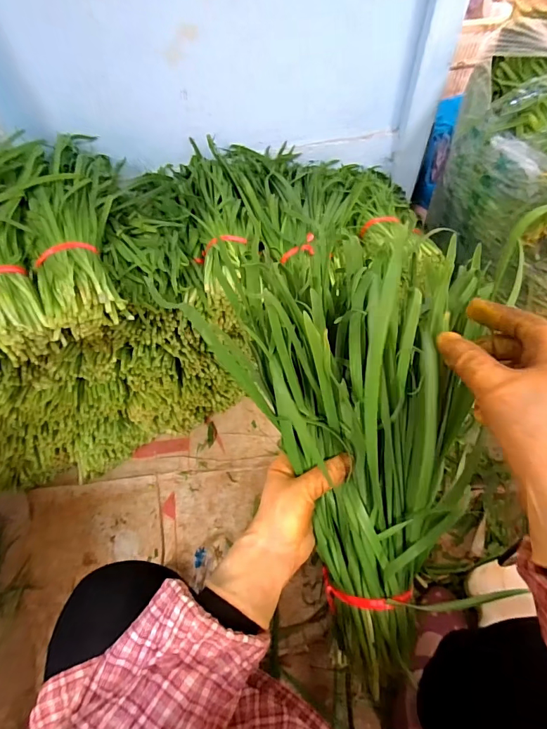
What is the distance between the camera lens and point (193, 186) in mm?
825

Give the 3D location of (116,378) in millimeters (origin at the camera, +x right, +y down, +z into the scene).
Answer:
(-296, 26, 750)

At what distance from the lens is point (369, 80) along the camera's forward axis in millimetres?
791

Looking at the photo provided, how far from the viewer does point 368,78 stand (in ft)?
2.581

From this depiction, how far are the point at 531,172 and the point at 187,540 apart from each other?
87.7 centimetres

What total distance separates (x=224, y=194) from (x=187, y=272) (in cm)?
18.9

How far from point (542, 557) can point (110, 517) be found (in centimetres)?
78.2

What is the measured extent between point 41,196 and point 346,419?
57.4cm

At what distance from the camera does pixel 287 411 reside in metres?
0.355

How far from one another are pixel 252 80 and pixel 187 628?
2.876ft

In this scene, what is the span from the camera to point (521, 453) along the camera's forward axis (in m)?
0.249

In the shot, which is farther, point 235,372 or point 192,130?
point 192,130

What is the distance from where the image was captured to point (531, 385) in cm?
25.4

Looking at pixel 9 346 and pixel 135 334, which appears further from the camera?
pixel 135 334

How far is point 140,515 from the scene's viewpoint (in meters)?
0.809

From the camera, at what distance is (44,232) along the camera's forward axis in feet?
1.876

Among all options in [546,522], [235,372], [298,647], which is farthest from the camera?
[298,647]

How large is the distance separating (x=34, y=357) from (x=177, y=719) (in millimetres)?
485

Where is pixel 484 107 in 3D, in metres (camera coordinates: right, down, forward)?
(0.376, -0.458, 0.707)

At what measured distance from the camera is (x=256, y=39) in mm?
709

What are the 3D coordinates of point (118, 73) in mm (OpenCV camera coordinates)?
(-282, -530, 723)

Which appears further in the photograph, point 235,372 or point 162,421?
point 162,421

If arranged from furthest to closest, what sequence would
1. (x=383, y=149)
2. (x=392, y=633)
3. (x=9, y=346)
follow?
1. (x=383, y=149)
2. (x=9, y=346)
3. (x=392, y=633)
